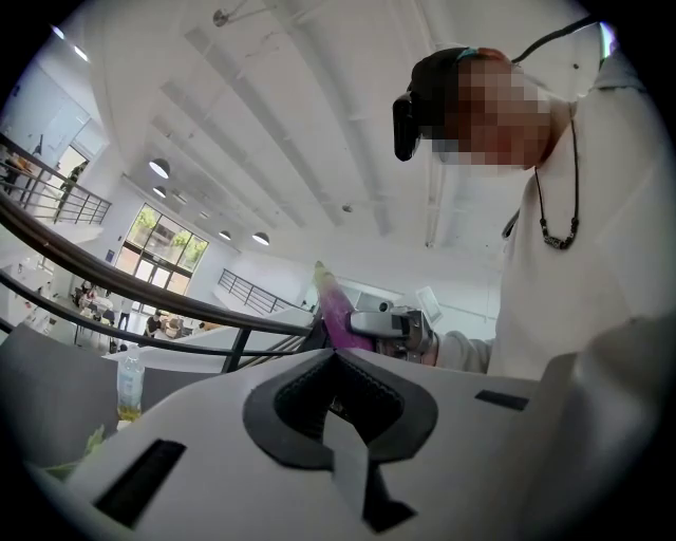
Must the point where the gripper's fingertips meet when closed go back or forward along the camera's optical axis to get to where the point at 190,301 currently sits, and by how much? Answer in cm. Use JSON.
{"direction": "forward", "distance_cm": 41.9}

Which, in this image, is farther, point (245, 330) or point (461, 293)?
point (461, 293)

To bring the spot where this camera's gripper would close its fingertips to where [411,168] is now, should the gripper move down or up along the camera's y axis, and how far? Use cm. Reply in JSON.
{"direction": "up", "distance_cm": 169.2}

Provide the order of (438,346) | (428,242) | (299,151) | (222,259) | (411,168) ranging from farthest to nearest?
(222,259), (428,242), (299,151), (411,168), (438,346)

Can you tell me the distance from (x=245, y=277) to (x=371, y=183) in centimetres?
563.7

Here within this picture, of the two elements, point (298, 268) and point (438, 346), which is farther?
point (298, 268)

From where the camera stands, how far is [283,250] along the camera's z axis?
5.604 metres

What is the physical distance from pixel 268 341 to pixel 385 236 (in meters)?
3.663

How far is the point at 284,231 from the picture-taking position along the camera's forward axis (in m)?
6.001

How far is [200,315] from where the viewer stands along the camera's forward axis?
56.1cm

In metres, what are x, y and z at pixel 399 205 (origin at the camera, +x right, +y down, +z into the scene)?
(1.310, -1.347, 2.990)

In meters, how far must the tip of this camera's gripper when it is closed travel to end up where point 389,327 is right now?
0.100

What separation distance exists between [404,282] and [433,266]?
78.0cm

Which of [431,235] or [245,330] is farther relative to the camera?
[431,235]

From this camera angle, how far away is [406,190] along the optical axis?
2591mm

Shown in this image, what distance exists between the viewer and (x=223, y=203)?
465.7cm

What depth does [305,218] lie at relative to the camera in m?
4.834

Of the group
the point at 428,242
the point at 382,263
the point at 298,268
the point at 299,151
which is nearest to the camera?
the point at 299,151

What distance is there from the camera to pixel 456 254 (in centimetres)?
313.6

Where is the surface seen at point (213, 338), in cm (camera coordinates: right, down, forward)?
(-164.8, 91.5, 175.3)

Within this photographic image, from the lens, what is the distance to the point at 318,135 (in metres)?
2.259

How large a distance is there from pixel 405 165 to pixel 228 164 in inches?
162.72

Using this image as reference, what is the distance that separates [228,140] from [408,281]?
5.306 meters

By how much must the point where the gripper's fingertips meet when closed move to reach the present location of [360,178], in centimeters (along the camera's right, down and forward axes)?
(42.9, -168.4, 242.0)

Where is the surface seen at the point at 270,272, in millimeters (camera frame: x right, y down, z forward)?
(-2304, 31, 5433)

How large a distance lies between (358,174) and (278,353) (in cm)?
279.0

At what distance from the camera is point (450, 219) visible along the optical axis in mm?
2512
